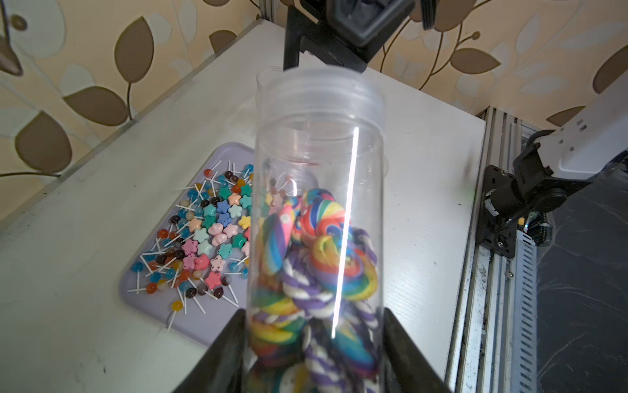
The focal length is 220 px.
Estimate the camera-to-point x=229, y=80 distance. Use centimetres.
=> 55.0 cm
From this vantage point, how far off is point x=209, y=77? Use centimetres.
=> 54.7 cm
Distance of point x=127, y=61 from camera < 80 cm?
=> yes
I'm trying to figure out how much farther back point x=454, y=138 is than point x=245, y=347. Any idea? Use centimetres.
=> 46.8 cm
